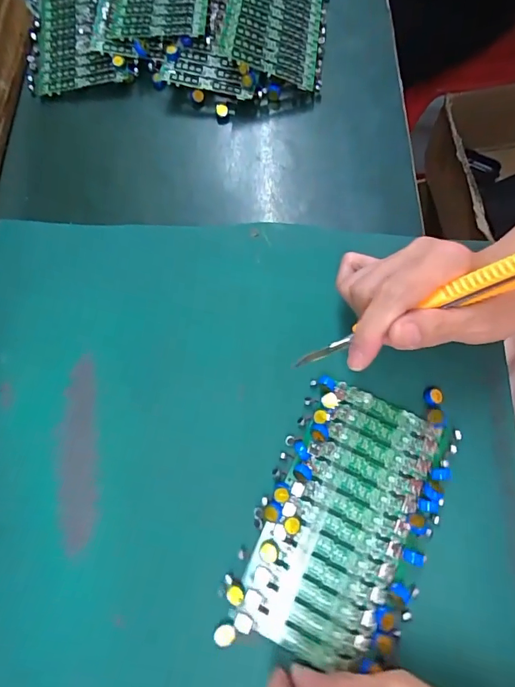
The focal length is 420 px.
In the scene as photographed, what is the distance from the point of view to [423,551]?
0.272m

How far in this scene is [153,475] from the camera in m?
0.302

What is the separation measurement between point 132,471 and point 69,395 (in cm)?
7.4

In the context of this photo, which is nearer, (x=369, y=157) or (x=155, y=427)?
(x=155, y=427)

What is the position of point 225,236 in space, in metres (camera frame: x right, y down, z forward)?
(-0.026, -0.088, 0.341)

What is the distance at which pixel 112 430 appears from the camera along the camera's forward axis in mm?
310

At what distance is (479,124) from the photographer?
2.304 feet

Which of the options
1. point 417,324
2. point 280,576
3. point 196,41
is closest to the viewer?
point 417,324

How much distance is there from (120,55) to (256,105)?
13.3 centimetres

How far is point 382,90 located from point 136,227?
0.852 ft

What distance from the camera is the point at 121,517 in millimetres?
292

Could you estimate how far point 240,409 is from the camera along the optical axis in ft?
1.041

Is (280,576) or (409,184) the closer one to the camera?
(280,576)

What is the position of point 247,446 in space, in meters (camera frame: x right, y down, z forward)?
(-0.007, 0.073, 0.310)

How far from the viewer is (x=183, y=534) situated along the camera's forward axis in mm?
289

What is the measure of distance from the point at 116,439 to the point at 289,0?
41.9cm

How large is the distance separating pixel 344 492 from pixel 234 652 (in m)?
0.113

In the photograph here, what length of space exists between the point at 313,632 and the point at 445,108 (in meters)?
0.695

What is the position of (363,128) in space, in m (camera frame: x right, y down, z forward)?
(0.096, -0.195, 0.372)

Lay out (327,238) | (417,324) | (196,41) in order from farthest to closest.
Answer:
(196,41), (327,238), (417,324)

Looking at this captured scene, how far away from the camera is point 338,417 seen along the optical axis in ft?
0.973

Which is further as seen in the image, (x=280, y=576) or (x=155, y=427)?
(x=155, y=427)

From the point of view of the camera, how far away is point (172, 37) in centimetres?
36.9
